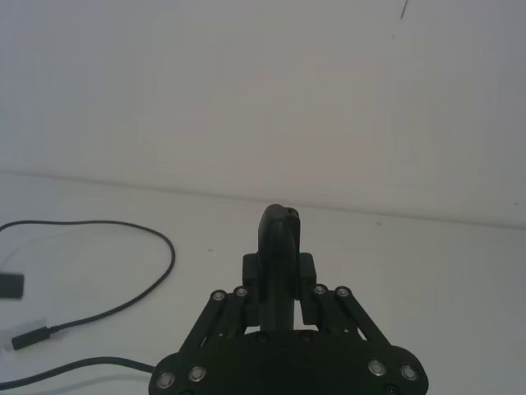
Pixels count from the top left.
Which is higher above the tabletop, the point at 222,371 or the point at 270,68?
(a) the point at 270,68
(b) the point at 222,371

a

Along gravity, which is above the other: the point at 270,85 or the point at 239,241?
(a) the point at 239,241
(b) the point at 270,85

b

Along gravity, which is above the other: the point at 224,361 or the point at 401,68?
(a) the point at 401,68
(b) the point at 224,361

a

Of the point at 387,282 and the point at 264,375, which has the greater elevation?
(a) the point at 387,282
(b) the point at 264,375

b

